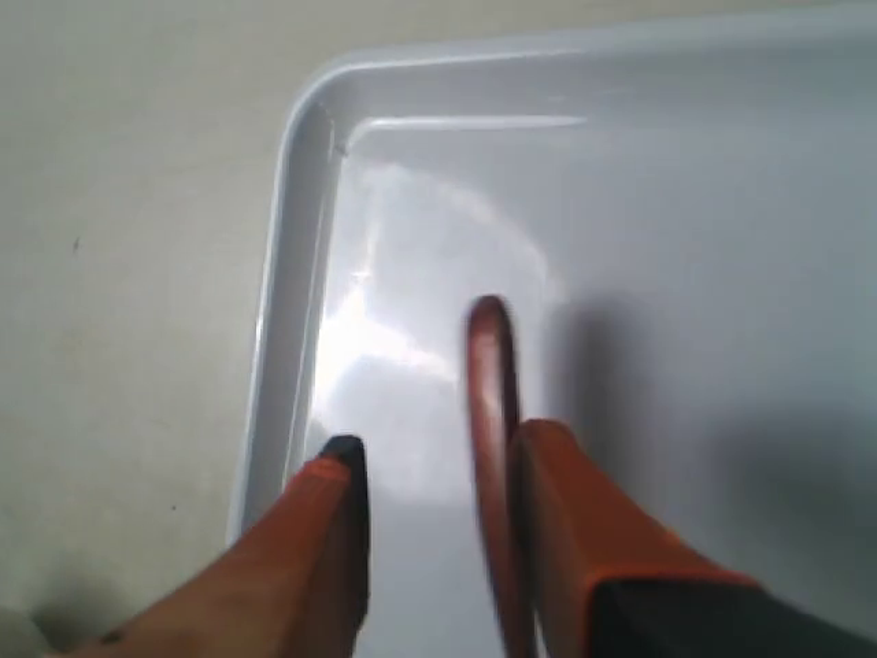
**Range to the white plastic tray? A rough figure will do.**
14 cm

